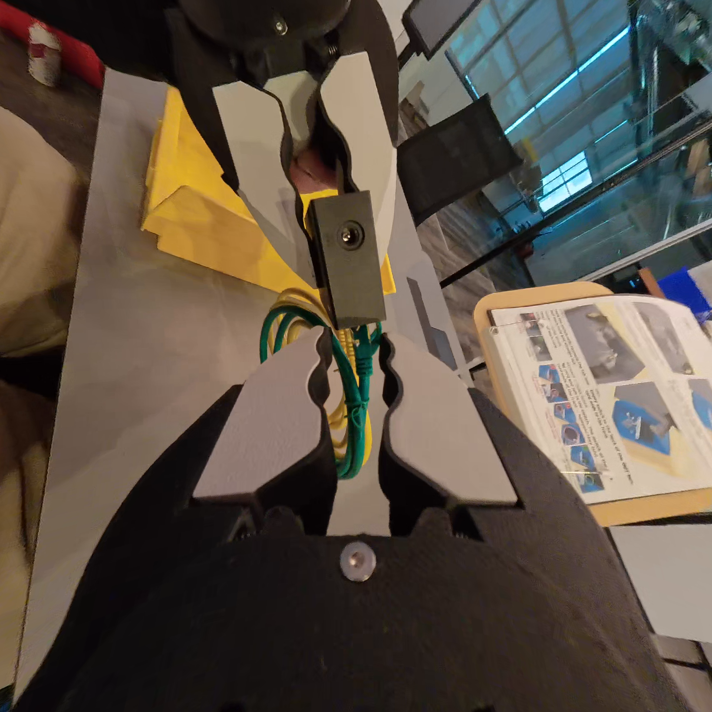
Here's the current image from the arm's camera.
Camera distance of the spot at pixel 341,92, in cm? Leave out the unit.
13.3

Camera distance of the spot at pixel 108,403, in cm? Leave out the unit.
23.9

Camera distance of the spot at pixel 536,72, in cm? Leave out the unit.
456.2

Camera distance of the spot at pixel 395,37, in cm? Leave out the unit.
384.7

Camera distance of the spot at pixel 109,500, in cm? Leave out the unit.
21.8

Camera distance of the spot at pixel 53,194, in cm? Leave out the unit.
27.6

